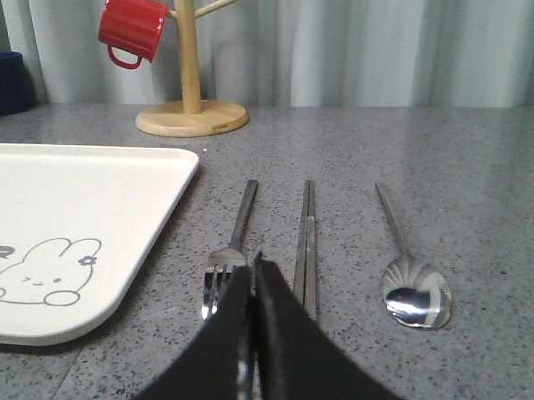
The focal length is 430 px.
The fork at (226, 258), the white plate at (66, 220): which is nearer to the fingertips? the fork
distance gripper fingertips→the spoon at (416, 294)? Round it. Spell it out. six inches
